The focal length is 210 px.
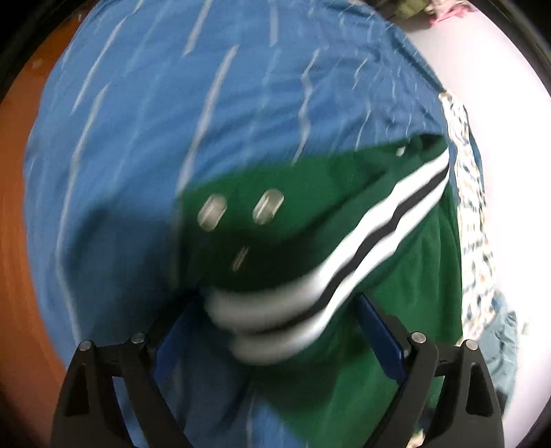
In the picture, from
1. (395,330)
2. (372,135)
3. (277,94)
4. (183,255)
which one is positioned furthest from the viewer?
(372,135)

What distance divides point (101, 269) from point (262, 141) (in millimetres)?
124

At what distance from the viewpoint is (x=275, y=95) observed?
134 millimetres

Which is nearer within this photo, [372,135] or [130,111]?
[130,111]

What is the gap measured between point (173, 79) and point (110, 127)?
5.3cm

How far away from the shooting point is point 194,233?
105mm

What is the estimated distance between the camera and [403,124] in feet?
0.744

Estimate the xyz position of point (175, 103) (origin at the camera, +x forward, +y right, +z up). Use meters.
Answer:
(0.103, -0.065, 0.083)

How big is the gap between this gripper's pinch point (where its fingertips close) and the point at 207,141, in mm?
101

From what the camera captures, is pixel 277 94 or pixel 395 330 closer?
pixel 395 330

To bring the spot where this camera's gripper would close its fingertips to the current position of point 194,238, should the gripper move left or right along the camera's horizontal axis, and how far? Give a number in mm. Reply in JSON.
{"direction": "left", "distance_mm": 43}

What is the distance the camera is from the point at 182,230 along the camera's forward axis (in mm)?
104

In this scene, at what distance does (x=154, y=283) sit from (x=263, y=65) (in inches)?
6.87

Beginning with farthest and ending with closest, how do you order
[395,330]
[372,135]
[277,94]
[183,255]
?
[372,135] > [277,94] > [183,255] > [395,330]

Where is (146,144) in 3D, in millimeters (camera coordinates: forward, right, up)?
(95, -74, 52)

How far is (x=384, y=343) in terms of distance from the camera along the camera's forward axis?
81 millimetres

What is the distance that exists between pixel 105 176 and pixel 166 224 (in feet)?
0.157

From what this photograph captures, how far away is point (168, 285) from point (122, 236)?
36mm

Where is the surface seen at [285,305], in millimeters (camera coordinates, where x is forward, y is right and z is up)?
(95, 4, -33)

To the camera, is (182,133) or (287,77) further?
(287,77)

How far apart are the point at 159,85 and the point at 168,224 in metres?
0.095

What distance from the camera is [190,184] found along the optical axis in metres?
0.107

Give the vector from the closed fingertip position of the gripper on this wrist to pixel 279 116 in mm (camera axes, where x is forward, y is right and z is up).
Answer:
(4, 2, 120)

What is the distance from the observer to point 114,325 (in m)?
0.082

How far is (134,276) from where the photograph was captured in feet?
0.299

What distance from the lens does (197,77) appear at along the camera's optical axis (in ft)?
0.356

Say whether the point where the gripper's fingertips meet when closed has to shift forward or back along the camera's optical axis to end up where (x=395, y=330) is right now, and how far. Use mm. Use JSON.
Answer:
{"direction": "back", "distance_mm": 50}
